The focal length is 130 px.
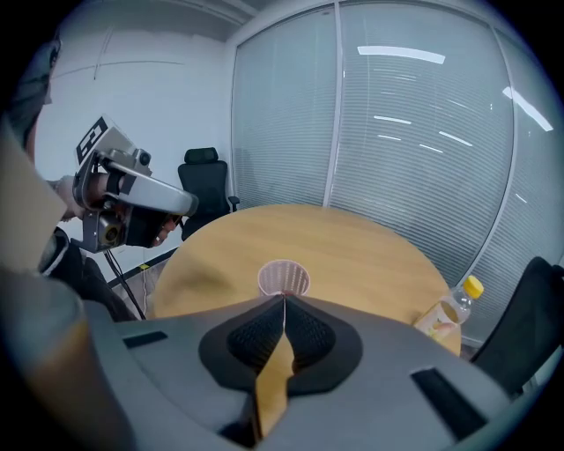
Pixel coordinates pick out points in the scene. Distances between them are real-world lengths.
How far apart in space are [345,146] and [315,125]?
0.243 m

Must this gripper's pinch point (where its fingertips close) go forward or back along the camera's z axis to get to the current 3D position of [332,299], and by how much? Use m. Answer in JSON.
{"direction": "forward", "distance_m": 0.167}

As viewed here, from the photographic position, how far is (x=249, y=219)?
62.7 cm

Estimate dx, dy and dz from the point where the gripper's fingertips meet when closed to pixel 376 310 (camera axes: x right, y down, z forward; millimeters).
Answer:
(223, 136, 133)

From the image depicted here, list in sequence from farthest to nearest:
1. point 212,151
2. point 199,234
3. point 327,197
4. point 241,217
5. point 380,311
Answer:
point 212,151 > point 327,197 > point 241,217 > point 199,234 > point 380,311

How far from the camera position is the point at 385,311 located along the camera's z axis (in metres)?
0.234

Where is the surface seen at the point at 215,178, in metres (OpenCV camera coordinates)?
(-0.710, -0.530, 1.261)

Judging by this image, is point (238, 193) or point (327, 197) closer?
point (327, 197)

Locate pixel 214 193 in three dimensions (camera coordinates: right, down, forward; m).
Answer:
(-0.728, -0.376, 1.298)

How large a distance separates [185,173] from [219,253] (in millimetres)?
1227

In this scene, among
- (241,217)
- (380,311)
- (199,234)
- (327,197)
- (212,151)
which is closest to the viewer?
(380,311)

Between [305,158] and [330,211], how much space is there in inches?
16.01

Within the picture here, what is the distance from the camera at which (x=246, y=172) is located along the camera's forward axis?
122.4cm

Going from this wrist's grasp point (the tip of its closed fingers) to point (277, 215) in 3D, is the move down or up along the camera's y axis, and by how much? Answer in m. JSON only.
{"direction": "up", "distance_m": 0.122}

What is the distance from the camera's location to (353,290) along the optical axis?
29.6 centimetres

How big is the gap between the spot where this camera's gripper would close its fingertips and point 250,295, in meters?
0.206

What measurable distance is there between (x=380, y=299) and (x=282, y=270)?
26.4 cm

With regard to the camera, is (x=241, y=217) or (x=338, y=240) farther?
(x=241, y=217)

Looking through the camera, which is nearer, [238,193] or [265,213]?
[265,213]

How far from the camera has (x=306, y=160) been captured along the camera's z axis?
2.754 feet

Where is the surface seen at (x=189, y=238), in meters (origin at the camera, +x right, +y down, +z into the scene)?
(-0.362, 0.038, 0.455)

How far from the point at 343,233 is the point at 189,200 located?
56.7cm

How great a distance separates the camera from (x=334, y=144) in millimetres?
687

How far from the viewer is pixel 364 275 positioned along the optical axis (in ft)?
1.112

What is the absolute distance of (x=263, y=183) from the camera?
114.1cm

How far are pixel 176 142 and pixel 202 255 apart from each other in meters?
1.362

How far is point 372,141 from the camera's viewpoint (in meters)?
0.563
